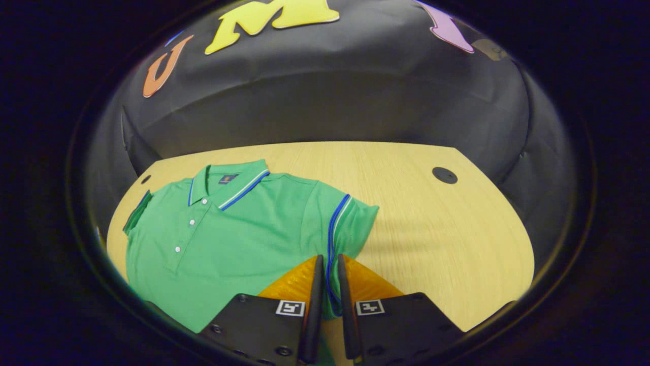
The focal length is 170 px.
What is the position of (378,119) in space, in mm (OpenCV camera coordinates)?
(117, -177, 330)

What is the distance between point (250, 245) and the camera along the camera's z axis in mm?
150

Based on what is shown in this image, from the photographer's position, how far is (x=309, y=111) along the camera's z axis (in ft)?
1.055

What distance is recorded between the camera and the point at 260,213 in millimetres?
191

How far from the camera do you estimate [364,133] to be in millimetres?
365

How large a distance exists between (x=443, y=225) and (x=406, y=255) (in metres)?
0.073

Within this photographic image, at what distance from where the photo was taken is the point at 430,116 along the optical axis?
30.1 cm

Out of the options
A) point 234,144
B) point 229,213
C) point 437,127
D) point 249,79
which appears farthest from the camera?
point 234,144

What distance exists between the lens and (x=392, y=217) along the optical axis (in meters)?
0.180

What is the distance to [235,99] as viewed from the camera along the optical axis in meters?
0.287

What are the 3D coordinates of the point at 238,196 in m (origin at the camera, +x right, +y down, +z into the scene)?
(-0.131, 0.015, 0.218)

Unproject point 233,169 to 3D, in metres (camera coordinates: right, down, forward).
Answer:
(-0.186, -0.042, 0.284)

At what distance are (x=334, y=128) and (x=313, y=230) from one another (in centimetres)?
28.0

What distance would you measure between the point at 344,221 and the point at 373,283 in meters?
0.096

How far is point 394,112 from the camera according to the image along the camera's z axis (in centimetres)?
31.0

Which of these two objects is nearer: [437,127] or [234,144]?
[437,127]

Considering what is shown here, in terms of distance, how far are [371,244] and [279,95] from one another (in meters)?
0.356

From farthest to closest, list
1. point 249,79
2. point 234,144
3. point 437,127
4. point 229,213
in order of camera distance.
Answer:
point 234,144 > point 437,127 > point 249,79 > point 229,213

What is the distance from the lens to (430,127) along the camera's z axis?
0.326 meters

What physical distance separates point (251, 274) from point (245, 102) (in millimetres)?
381

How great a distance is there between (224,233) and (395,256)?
0.192 metres

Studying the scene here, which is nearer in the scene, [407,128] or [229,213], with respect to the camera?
[229,213]

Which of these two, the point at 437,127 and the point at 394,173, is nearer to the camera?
the point at 394,173
